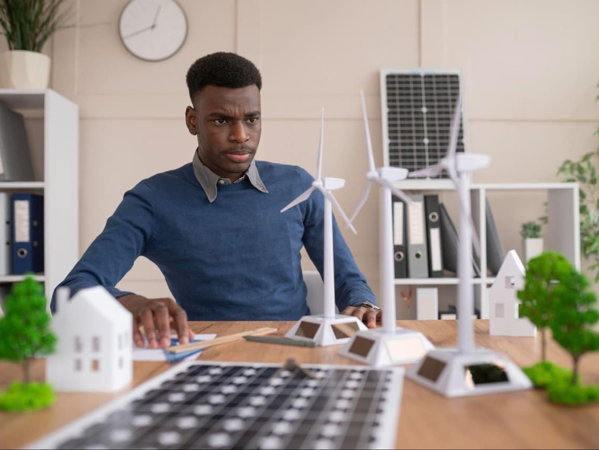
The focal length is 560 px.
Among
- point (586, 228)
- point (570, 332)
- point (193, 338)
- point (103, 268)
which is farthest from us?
point (586, 228)

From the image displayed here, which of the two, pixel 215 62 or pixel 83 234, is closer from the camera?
pixel 215 62

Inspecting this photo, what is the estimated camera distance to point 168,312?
1185 mm

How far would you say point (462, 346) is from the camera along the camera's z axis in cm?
81

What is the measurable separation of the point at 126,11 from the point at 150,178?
1586 mm

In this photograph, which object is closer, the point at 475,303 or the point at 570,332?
the point at 570,332

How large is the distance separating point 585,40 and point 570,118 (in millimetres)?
440

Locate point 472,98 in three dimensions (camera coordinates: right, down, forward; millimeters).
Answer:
(950, -693, 3033)

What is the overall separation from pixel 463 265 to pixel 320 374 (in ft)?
0.91

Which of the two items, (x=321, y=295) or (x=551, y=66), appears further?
(x=551, y=66)

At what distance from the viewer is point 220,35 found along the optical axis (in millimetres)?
3048

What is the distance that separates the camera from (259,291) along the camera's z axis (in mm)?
1817

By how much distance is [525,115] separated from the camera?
304 centimetres

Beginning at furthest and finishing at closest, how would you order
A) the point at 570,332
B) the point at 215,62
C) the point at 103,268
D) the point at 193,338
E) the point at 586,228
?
the point at 586,228, the point at 215,62, the point at 103,268, the point at 193,338, the point at 570,332

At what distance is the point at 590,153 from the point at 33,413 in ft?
9.80

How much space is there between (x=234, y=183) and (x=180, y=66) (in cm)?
143

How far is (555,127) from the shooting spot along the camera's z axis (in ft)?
10.00

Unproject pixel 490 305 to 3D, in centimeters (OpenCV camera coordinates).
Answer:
(43, 18, 125)

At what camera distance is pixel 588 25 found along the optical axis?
120 inches

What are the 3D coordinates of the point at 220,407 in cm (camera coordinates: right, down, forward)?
(-10, 24, 72)

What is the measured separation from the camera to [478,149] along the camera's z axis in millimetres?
3046

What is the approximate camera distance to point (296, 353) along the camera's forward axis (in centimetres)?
106

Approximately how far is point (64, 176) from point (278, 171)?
1.38 meters
